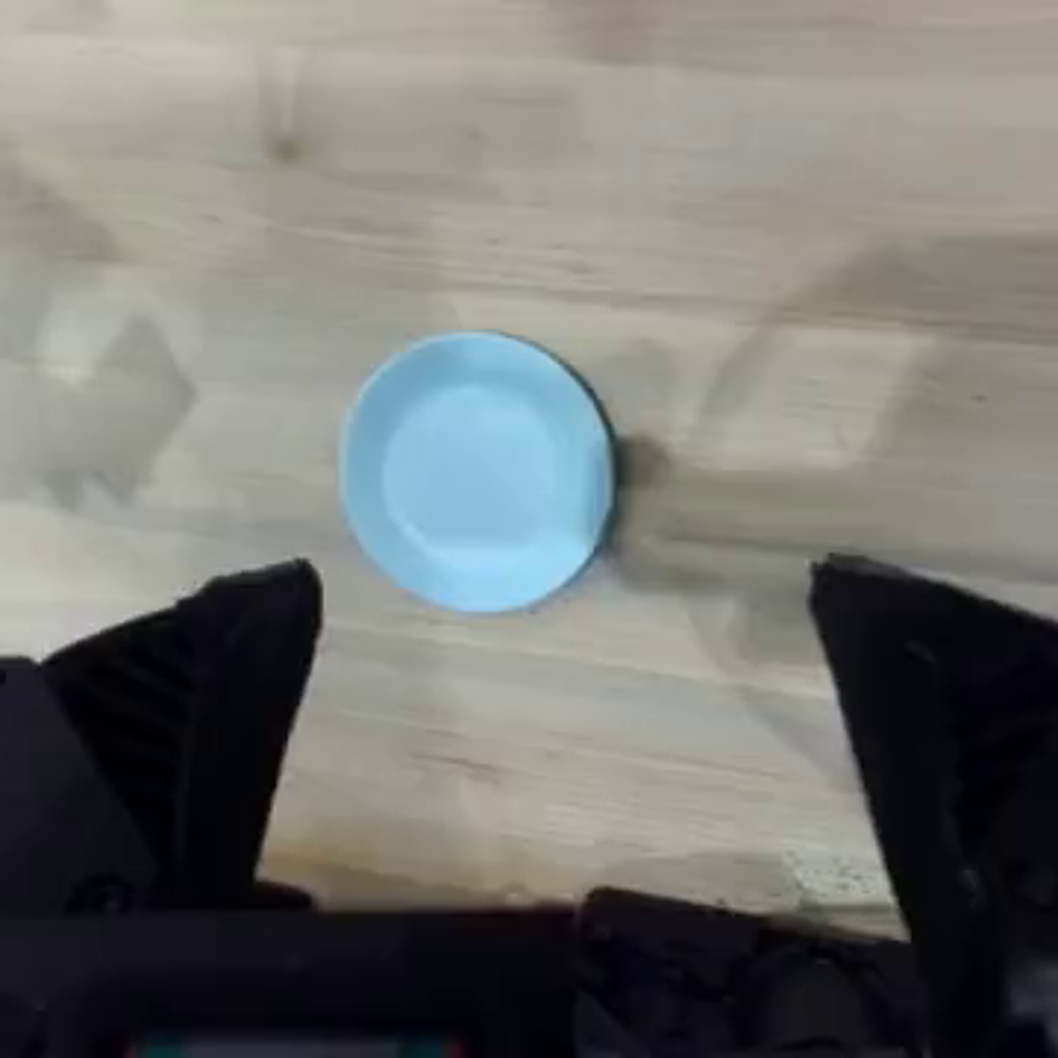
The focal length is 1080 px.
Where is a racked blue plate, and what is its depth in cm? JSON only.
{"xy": [477, 439], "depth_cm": 43.6}
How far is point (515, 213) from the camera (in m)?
0.422
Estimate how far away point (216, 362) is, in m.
0.458
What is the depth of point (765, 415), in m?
0.415
